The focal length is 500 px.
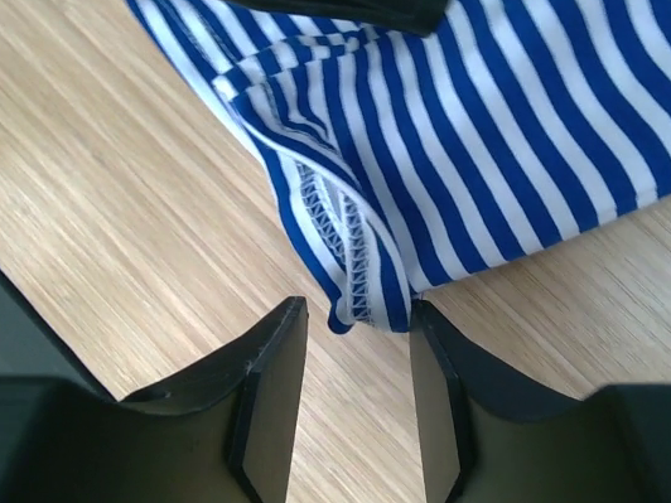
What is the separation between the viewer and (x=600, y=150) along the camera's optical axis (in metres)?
0.128

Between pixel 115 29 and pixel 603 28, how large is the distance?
0.171m

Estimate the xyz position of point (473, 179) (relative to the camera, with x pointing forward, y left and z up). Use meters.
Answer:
(0.141, -0.040, 0.021)

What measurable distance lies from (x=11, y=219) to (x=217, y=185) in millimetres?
122

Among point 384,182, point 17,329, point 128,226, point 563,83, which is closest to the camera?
point 563,83

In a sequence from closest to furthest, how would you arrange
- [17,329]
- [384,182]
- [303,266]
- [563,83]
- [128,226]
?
1. [563,83]
2. [384,182]
3. [303,266]
4. [128,226]
5. [17,329]

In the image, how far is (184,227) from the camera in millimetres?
200

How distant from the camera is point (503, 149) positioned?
13.8 cm

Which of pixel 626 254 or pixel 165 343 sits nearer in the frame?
pixel 626 254

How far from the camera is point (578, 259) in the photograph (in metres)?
0.141

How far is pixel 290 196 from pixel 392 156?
1.32 inches

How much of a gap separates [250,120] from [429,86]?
53 millimetres

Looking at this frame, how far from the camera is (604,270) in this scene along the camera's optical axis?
139mm

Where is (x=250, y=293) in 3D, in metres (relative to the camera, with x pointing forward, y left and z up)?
(0.193, 0.033, -0.016)

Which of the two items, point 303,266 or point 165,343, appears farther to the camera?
point 165,343

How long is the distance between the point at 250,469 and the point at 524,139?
0.358 feet

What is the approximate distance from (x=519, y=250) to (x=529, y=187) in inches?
0.73

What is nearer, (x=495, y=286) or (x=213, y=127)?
(x=495, y=286)

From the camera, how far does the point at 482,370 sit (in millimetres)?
87

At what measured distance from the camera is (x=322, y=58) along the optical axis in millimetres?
150

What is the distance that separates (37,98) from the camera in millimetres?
218

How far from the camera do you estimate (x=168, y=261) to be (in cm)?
20.7

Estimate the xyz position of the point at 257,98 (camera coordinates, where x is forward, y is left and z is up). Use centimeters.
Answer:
(14.8, 2.3, 4.5)
